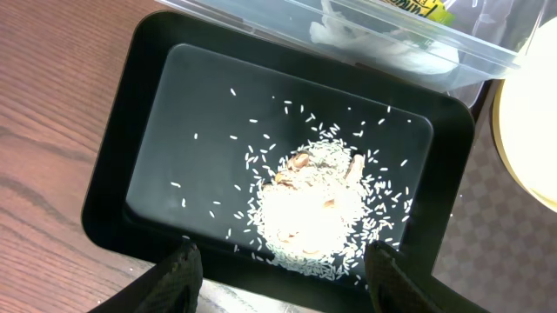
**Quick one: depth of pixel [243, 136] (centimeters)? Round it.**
25 cm from the camera.

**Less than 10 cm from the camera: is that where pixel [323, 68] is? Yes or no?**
no

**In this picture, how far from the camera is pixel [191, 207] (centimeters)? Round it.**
25 cm or so.

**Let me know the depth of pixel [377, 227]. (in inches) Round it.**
It's about 10 in away.

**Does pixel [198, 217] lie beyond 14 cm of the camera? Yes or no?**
yes

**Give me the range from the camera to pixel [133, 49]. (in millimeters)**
About 212 mm.

